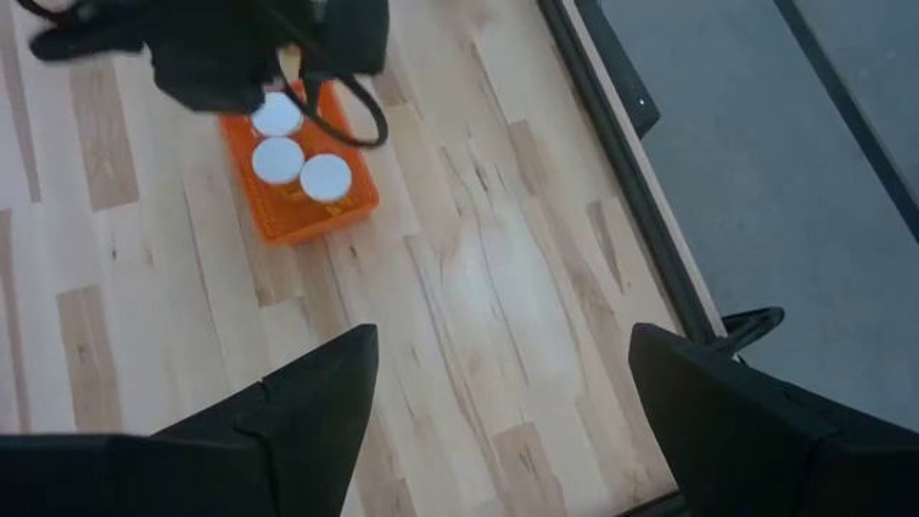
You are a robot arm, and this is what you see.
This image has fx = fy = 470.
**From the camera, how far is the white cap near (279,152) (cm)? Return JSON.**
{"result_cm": 42.4}

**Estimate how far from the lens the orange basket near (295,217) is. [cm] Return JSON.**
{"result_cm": 47.7}

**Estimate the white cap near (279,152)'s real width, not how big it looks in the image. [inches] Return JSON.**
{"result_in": 1.8}

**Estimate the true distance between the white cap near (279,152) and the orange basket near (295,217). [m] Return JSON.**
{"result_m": 0.076}

